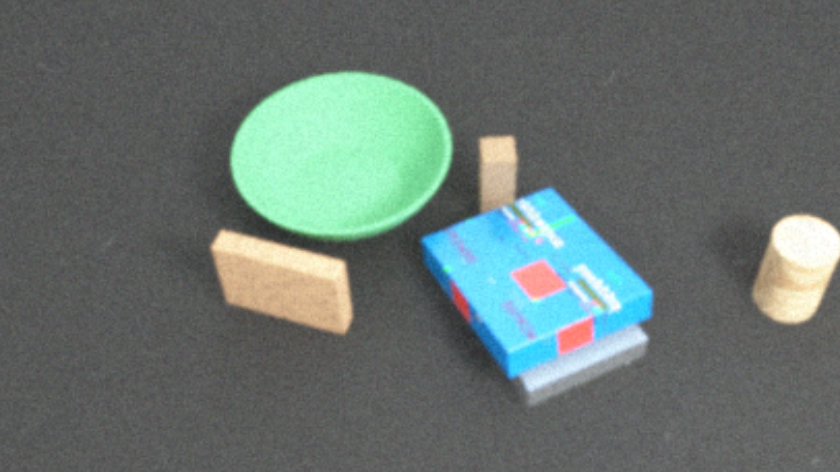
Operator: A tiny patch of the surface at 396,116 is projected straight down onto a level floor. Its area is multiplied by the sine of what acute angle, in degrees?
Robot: 36
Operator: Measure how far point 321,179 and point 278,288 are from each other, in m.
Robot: 0.108
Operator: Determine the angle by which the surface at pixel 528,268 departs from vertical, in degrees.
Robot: 78
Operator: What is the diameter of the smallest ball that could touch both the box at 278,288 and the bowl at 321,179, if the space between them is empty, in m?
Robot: 0.022
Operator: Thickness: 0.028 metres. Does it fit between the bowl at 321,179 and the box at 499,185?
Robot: No
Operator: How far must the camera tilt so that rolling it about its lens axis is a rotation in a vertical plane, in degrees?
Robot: 51
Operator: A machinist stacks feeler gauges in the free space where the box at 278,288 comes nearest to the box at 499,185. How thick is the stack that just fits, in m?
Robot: 0.104
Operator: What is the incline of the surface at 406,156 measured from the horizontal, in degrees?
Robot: 41
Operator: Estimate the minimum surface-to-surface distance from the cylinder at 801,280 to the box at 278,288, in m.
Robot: 0.228
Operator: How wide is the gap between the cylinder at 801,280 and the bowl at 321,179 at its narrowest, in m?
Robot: 0.184
